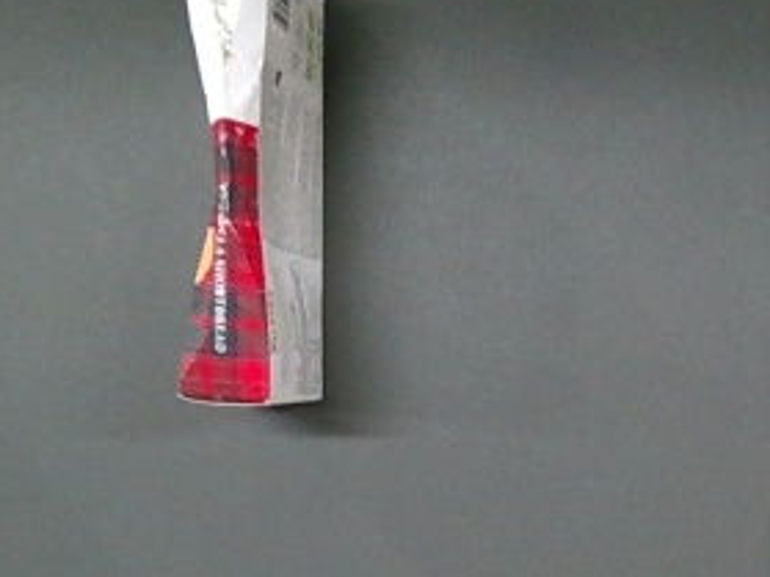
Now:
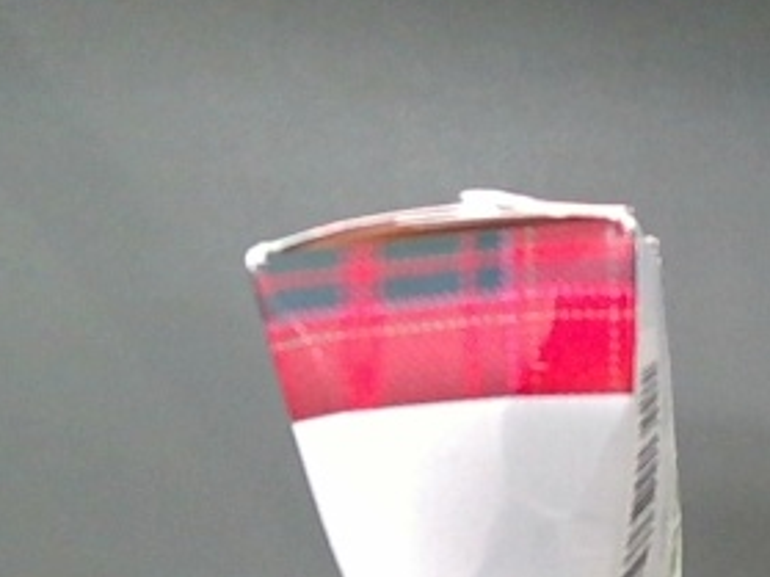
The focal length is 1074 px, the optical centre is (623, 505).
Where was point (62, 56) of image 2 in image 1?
out of view
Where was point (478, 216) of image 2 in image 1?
moved
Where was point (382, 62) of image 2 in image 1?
[11, 55]
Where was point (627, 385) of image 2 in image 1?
moved
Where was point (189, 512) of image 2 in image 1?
out of view
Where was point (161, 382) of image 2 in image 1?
out of view
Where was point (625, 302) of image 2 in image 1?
moved
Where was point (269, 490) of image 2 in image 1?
out of view
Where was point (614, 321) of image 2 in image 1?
moved
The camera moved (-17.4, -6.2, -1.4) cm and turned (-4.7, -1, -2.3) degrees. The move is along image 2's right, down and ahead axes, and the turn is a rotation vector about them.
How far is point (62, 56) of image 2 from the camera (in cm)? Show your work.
In image 1: out of view, so can't triangulate
Depth ≈ 55.3 cm
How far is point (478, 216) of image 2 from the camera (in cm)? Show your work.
In image 1: it moved, so can't triangulate
Depth ≈ 10.7 cm
